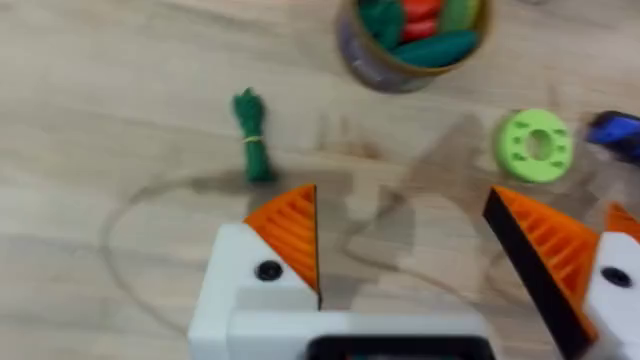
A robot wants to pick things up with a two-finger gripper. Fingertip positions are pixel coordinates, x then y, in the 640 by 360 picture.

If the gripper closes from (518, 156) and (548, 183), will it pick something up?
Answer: No

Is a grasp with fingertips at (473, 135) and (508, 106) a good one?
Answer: No

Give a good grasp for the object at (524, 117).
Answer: [[528, 149], [538, 190]]

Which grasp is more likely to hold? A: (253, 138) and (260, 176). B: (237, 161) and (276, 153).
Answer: B

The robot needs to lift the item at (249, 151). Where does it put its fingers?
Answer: [[234, 141], [273, 133]]

